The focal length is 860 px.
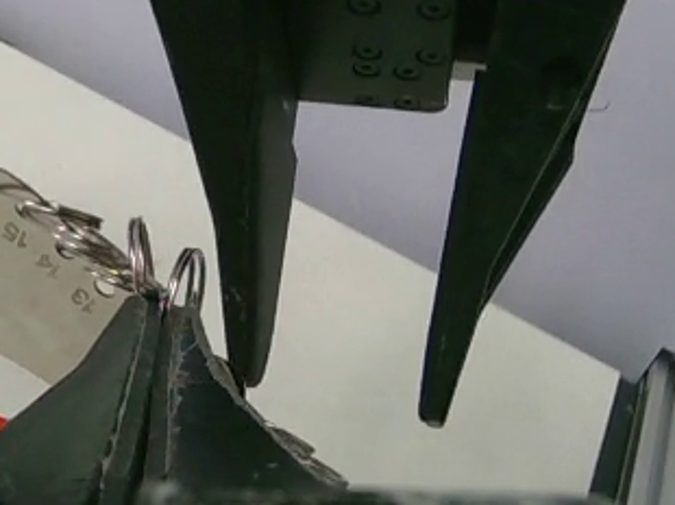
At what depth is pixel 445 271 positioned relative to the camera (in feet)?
0.577

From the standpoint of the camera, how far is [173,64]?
0.556ft

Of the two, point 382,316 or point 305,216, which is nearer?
point 382,316

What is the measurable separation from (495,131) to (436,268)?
2.018 feet

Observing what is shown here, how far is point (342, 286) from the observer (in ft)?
2.158

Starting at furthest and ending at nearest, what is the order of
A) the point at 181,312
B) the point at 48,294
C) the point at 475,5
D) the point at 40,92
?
the point at 40,92 → the point at 475,5 → the point at 48,294 → the point at 181,312

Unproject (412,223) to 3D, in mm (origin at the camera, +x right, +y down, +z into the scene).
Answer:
(63, -26, 766)

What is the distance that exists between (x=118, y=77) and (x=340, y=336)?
0.391 meters

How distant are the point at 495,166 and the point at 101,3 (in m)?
0.727

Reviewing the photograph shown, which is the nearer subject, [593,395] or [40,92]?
[593,395]

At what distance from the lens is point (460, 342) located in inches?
7.16

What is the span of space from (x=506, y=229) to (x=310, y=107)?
60.4 centimetres

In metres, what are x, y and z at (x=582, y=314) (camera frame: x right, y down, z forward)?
(0.196, 0.050, 0.743)

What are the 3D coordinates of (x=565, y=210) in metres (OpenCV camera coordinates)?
(0.177, -0.034, 0.715)

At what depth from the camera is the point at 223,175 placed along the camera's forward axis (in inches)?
6.98

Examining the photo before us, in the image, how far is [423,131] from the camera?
0.730m

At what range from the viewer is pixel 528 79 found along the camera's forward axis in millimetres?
158

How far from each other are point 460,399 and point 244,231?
43.7 cm

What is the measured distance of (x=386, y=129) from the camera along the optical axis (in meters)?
0.741

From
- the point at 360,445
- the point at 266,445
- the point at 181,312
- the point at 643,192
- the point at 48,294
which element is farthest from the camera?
the point at 643,192

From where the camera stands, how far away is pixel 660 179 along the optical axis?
680mm

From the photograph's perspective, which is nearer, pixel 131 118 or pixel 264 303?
pixel 264 303
